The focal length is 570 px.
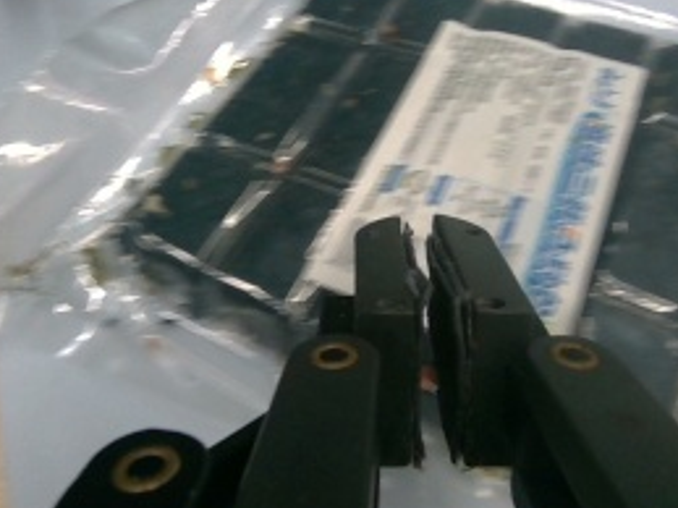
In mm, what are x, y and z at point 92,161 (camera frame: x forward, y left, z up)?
(183, 78, 30)

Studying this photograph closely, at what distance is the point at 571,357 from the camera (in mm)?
69

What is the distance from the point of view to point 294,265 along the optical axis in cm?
13.8

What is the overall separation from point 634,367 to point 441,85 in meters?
0.089

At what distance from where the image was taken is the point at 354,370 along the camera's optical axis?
66 mm

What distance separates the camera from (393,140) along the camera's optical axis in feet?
0.496

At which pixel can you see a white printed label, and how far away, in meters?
(496, 168), 0.142 meters

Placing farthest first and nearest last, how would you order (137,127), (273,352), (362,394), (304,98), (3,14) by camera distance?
(3,14)
(137,127)
(304,98)
(273,352)
(362,394)

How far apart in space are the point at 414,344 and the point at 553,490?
26mm

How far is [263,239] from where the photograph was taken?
144mm

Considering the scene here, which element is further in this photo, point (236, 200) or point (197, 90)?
point (197, 90)

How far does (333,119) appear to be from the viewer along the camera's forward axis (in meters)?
0.159

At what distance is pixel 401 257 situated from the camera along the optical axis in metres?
0.092

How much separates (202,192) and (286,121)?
0.031 metres

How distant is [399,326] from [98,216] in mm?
125

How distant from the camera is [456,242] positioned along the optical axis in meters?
0.095

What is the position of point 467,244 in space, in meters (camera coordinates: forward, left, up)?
(0.094, -0.021, 0.002)

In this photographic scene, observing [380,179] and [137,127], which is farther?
[137,127]
